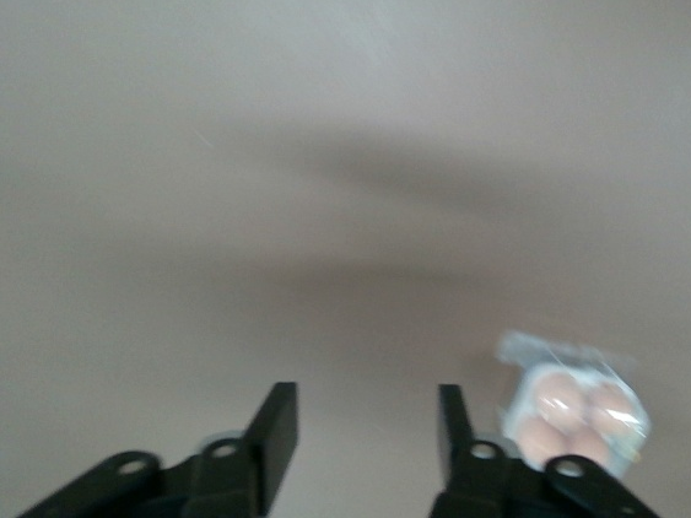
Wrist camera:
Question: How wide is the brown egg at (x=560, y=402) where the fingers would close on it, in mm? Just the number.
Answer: 41

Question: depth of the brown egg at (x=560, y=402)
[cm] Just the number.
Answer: 41.3

